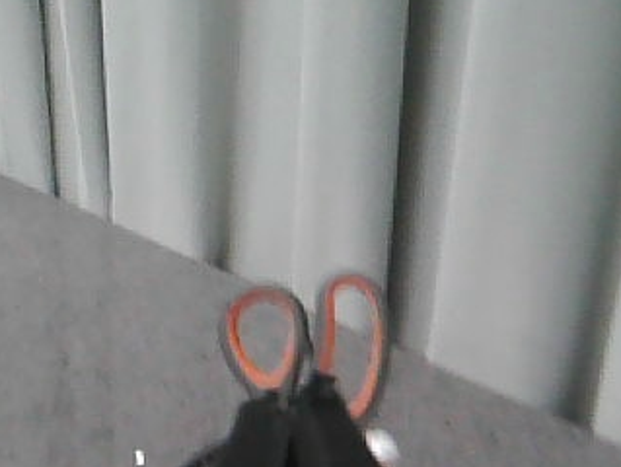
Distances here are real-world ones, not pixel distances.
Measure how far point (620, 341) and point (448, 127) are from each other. 16.2cm
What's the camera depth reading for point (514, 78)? 53.8cm
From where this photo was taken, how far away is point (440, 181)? 60.2cm
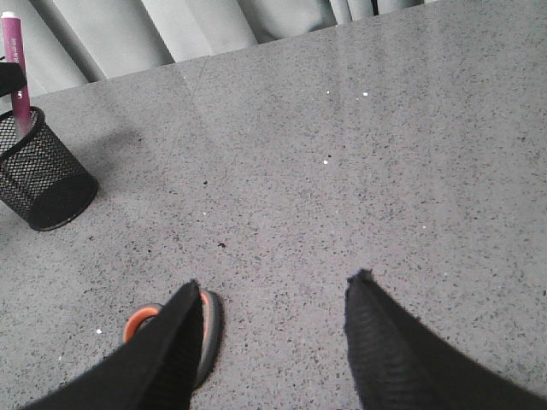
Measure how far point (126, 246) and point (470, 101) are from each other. 33.7cm
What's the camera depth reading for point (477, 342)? 24.0cm
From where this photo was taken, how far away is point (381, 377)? 8.5cm
